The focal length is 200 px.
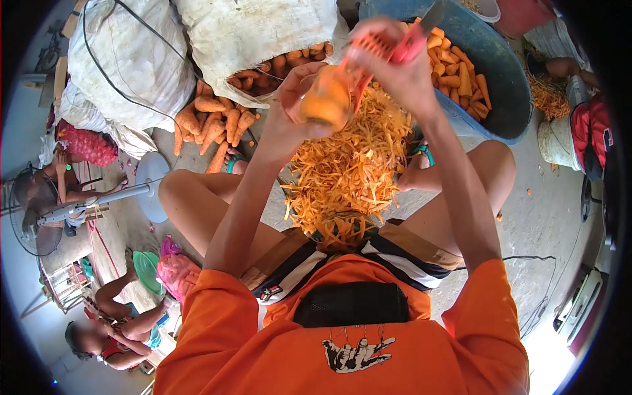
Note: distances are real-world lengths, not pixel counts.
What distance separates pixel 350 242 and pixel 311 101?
1.256 ft

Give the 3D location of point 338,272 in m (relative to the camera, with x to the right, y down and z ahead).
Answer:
(0.058, 0.143, 0.370)

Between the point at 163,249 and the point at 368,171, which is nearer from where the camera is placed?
the point at 368,171

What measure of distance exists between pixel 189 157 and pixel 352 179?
784 millimetres

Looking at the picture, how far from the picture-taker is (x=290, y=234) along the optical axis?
1.474ft

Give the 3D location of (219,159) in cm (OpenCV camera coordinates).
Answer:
(-38.3, -16.6, 80.3)

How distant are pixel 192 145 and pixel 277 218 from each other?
1.837 ft

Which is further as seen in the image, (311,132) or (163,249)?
(163,249)

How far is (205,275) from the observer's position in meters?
0.283

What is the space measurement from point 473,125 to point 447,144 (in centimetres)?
36.9

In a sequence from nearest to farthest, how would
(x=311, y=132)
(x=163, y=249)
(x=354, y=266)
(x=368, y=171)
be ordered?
(x=311, y=132)
(x=354, y=266)
(x=368, y=171)
(x=163, y=249)

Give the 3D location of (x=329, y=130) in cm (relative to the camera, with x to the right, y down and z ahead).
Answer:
(2.3, -7.2, 20.7)

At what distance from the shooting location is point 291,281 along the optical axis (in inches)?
15.46

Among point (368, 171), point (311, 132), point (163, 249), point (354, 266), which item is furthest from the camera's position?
point (163, 249)

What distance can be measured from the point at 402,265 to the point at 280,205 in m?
0.584

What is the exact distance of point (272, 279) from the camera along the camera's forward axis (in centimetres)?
38.5

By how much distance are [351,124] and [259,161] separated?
50.5 cm

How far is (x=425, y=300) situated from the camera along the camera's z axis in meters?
0.321

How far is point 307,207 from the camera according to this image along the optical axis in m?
0.784

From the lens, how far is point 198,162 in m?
0.884

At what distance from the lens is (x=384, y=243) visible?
1.384 ft

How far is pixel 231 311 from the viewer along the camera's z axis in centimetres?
24.6
